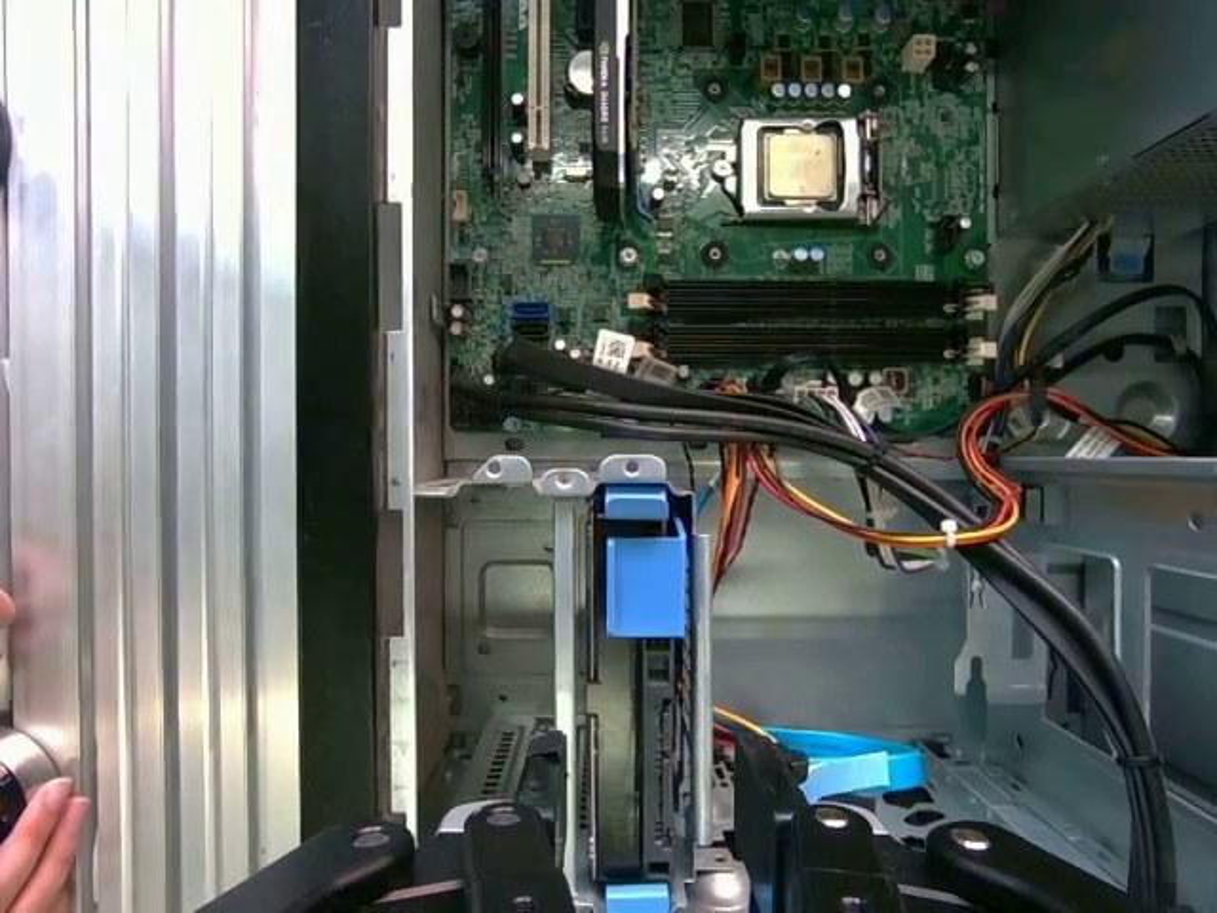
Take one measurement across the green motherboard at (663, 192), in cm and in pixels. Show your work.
Real span: about 24.4 cm
Opposite edges: (449, 192), (989, 192)
Apparent span = 989 - 449 = 540 px
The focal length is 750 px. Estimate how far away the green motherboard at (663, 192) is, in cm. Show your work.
Distance from the camera = focal length * real span / apparent span = 750 * 24.4 / 540 = 33.9 cm
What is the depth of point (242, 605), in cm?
35.3
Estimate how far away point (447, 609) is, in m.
0.35
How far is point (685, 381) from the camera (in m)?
0.33
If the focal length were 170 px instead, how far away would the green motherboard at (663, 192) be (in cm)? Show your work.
Distance from the camera = focal length * real span / apparent span = 170 * 24.4 / 540 = 7.7 cm
